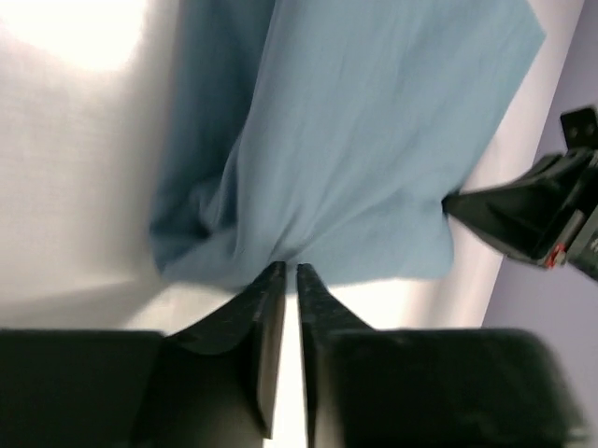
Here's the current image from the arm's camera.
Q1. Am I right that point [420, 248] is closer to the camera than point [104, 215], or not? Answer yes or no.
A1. No.

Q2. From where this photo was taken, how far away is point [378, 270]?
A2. 0.250 m.

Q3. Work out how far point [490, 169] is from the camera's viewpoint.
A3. 0.433 m.

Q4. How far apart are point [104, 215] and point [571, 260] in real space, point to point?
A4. 0.347 m.

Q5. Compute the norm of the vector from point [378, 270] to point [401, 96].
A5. 0.112 m.

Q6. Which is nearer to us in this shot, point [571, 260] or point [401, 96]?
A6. Point [401, 96].

